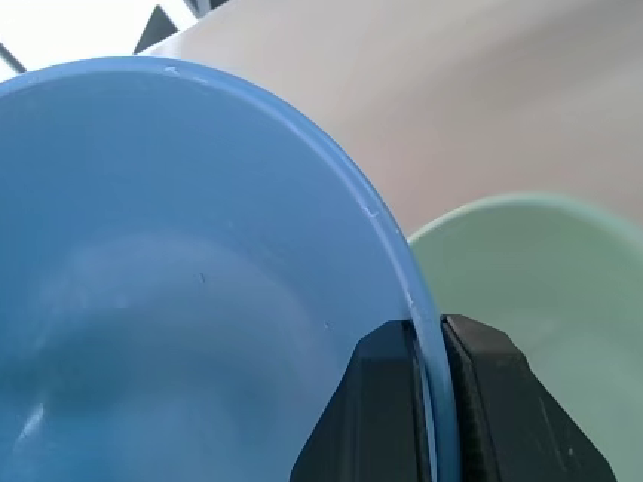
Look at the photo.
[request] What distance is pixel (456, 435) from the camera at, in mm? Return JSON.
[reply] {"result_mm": 71}
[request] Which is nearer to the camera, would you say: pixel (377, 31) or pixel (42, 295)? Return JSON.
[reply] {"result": "pixel (42, 295)"}
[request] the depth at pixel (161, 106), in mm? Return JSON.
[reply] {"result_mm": 114}
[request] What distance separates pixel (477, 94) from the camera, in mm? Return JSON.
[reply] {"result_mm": 345}
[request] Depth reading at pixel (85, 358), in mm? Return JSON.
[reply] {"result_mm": 146}
